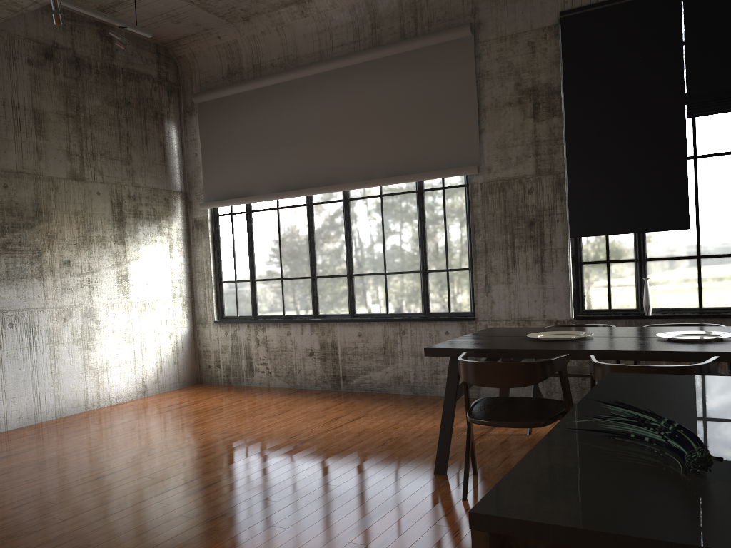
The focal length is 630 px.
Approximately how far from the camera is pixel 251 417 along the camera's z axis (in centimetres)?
744

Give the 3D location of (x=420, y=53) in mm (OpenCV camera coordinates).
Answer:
(679, -3000, 7865)

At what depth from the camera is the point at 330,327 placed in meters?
8.81

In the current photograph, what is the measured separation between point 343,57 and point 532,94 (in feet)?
8.40

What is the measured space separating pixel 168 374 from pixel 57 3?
17.7 feet

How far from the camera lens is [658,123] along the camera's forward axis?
6648mm

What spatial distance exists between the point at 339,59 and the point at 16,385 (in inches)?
224

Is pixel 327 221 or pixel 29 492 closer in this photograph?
pixel 29 492

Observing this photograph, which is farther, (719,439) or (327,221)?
(327,221)

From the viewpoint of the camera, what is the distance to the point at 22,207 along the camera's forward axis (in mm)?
7651

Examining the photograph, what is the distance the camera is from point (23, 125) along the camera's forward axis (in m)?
7.69

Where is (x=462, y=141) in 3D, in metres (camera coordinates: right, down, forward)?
(1.17, -1.85, 7.67)

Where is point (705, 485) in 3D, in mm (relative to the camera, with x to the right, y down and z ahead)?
(525, 295, 976)

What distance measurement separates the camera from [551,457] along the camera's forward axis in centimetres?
116

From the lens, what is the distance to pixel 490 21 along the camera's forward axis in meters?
7.46

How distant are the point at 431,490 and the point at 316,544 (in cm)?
114

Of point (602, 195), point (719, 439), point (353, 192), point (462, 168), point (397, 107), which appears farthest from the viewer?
point (353, 192)

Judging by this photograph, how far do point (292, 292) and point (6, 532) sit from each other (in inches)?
213

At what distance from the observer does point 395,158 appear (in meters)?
8.13

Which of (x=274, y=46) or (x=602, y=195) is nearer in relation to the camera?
(x=602, y=195)

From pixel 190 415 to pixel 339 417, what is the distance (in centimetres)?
192

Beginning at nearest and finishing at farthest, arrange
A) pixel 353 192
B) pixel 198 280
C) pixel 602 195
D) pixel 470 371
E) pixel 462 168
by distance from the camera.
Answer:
1. pixel 470 371
2. pixel 602 195
3. pixel 462 168
4. pixel 353 192
5. pixel 198 280

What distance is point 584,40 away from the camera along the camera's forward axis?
22.9 ft
